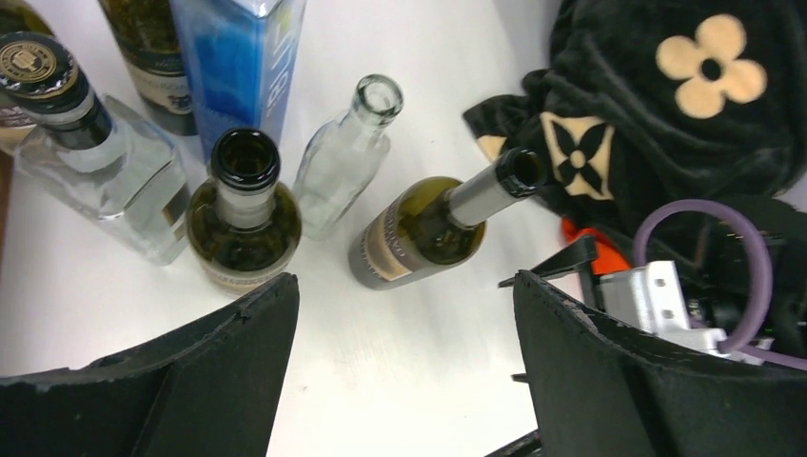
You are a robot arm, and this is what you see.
To correct an aim that landed on the black cap near (40, 69) when the blue bottle near (233, 57) was the target, which way in the image should it move, right or left?
Right

Gripper shoves the black cap near (40, 69) sideways, camera view: which way does it go, left or right?
Left

Which of the blue bottle near (233, 57) or the black cap near (40, 69) could a straight wire from the camera reach using the shorter length?
The black cap

